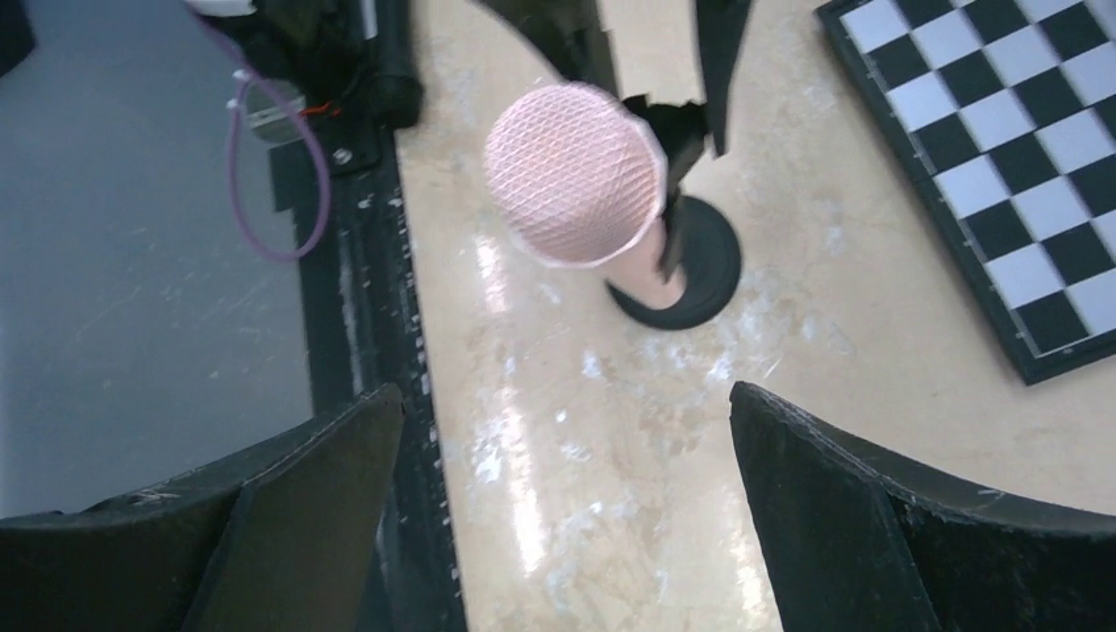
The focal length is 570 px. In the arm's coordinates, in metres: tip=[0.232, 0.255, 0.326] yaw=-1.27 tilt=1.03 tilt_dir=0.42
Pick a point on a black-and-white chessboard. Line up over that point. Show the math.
Black-and-white chessboard: pixel (982, 75)
Where the gripper would land: (641, 435)
Error right in the picture ≈ 0.256 m
Error up in the picture ≈ 0.252 m
Picture right, in the arm's axes = (cos(yaw), sin(yaw)) = (cos(-1.27), sin(-1.27)) = (0.296, -0.955)
Picture up, in the arm's axes = (-sin(yaw), cos(yaw)) = (0.955, 0.296)
Move = error right × picture right + error up × picture up = 0.256 × (0.296, -0.955) + 0.252 × (0.955, 0.296) = (0.316, -0.170) m
New position = tip + move = (0.232, 0.255) + (0.316, -0.170) = (0.548, 0.085) m
Length of the move = √(0.316² + (-0.170)²) = 0.359 m
Lined up already (within 0.02 m)? 0.359 ≥ 0.02, so no
